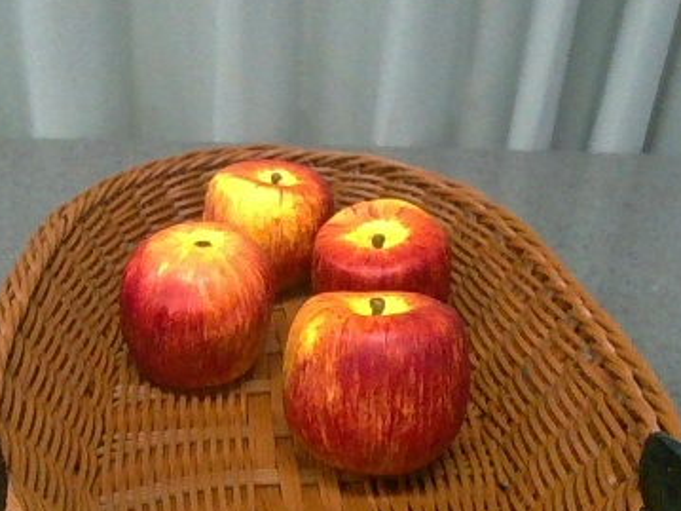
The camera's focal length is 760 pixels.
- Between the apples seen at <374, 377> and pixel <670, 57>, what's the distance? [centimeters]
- 56.4 cm
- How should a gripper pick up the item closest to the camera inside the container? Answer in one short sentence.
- Grip it gently around its widest part from above, keeping clear of its neighbours.
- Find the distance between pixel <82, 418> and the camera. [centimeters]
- 29.0 cm
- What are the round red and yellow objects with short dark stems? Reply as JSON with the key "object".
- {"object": "apples"}
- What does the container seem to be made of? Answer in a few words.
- Woven wicker or rattan
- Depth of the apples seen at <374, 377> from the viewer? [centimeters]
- 26.1 cm
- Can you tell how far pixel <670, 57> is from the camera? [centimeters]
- 70.6 cm
